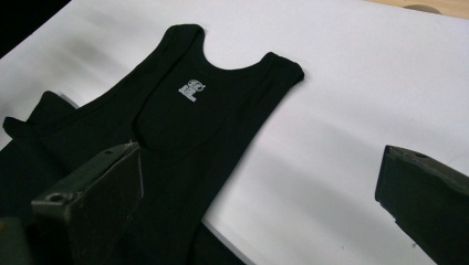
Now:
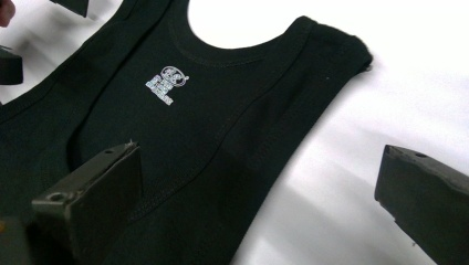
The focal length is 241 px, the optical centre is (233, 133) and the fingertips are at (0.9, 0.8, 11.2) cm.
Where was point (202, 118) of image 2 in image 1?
[213, 108]
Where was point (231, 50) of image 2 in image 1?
[230, 70]
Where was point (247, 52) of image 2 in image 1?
[239, 71]
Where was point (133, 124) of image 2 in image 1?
[171, 113]
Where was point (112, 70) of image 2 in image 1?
[155, 82]
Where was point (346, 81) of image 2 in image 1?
[290, 86]
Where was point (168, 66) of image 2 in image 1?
[192, 79]
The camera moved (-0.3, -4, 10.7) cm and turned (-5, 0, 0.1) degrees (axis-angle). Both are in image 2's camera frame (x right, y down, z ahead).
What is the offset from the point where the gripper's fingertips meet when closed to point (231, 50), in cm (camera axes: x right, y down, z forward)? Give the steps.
Same point in image 1: (230, 70)
Lens distortion: small
With the camera's turn undone = (230, 70) rotated by (5, 0, -0.1) degrees = (230, 47)
Disparity in y = 47 - 50 = -3 px, too small to triangulate
Estimated depth ≈ 15.5 cm
Right of the camera = (x - centre x) · depth / focal length = (231 - 233) · 15.5 / 241 = -0.1 cm
Down from the camera = (y - centre y) · depth / focal length = (50 - 133) · 15.5 / 241 = -5.3 cm
From the fingertips = (right, down, depth) - fingertips = (-0.1, -5.3, 15.5) - (0.9, 0.8, 11.2) = (-1.0, -6.1, 4.3) cm
Between the fingers? no
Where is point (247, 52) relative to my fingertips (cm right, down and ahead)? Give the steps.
Same point in image 1: (239, 71)
Lens distortion: small
With the camera's turn undone = (239, 71) rotated by (5, 0, -0.1) degrees = (239, 48)
Disparity in x = 239 - 247 = -8 px, too small to triangulate
Estimated depth ≈ 15.1 cm
Right of the camera = (x - centre x) · depth / focal length = (247 - 233) · 15.1 / 241 = 0.9 cm
Down from the camera = (y - centre y) · depth / focal length = (52 - 133) · 15.1 / 241 = -5.1 cm
From the fingertips = (right, down, depth) - fingertips = (0.9, -5.1, 15.1) - (0.9, 0.8, 11.2) = (0.0, -5.9, 3.9) cm
Between the fingers? no
